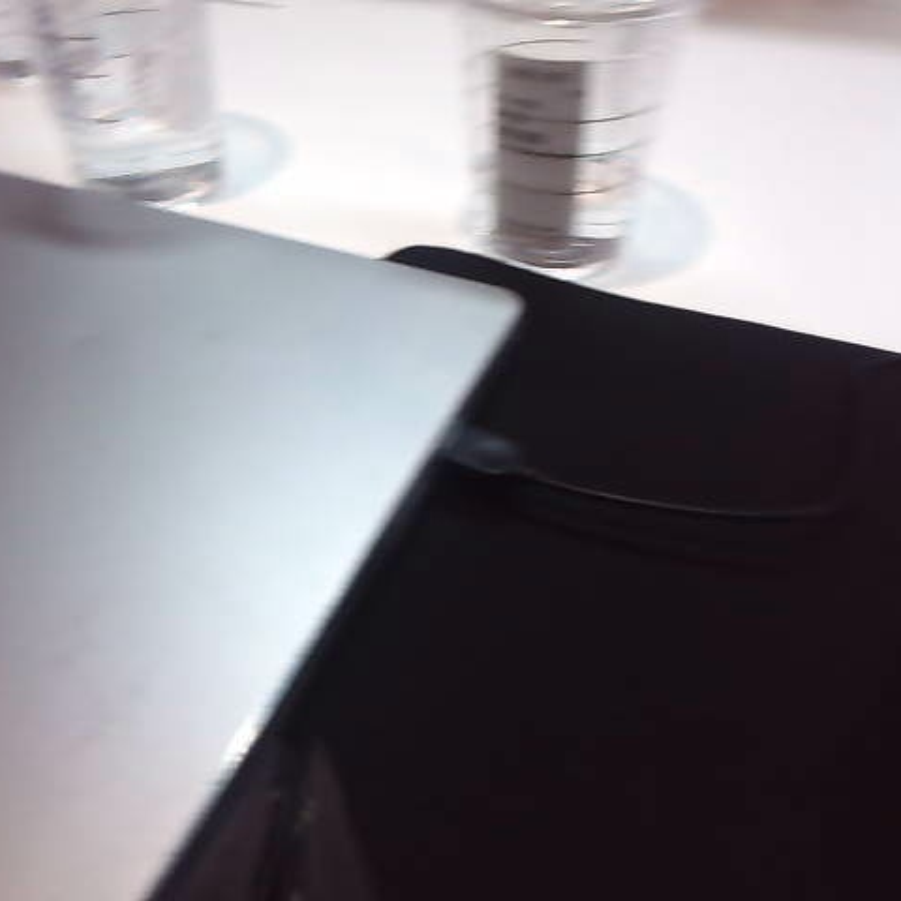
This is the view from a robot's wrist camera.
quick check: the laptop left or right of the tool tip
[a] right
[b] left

b

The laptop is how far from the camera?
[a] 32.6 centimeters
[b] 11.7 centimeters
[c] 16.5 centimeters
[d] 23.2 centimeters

d

